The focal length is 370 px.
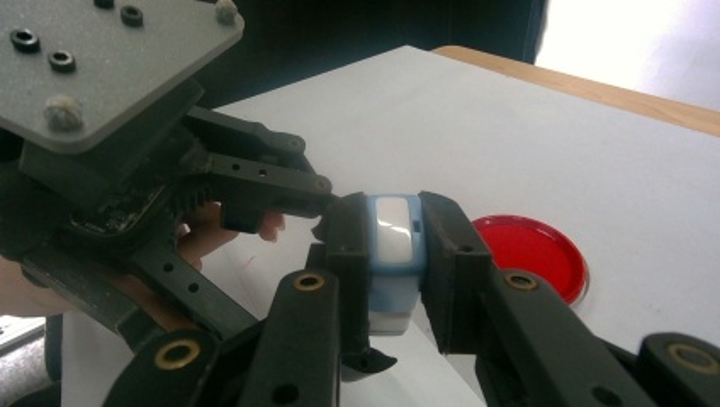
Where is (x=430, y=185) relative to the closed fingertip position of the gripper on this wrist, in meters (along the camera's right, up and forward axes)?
(0.050, 0.023, 0.193)

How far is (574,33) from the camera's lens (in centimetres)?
139.5

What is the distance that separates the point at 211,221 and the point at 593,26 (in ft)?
5.355

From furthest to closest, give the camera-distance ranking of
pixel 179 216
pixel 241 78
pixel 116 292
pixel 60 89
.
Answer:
pixel 241 78 > pixel 179 216 > pixel 116 292 > pixel 60 89

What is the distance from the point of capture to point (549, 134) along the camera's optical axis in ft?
1.124

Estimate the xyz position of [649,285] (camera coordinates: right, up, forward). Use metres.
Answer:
(0.167, -0.047, 0.209)

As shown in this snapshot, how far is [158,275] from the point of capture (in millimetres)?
110

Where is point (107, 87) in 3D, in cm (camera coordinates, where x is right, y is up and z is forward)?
(-5.2, 2.4, 7.6)

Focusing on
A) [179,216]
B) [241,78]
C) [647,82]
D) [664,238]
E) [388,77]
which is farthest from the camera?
[647,82]

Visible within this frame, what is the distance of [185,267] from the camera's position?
4.52 inches

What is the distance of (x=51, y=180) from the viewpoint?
0.092m

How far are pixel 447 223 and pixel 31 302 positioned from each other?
0.151 m

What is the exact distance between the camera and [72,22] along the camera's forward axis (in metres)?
0.080

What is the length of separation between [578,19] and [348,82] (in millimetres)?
1312

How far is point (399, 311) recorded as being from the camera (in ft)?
0.325

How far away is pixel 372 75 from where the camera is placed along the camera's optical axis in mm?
501

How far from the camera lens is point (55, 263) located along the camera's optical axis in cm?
10.4

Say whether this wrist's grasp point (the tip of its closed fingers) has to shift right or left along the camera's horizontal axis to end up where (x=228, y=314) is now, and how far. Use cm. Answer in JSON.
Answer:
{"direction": "left", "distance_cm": 4.9}

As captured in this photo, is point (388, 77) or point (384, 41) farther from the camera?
point (384, 41)

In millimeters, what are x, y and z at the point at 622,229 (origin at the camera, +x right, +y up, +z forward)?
(176, -17, 243)

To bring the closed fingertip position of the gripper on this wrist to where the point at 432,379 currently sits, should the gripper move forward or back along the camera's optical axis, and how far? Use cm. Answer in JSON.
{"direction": "forward", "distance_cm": 7.1}

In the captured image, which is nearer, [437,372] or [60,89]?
[60,89]

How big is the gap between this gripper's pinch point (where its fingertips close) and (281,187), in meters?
0.048

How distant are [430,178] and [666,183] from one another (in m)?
0.174

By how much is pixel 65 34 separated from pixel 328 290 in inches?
3.06

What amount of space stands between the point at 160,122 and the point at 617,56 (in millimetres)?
1676

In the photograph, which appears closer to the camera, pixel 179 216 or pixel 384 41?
pixel 179 216
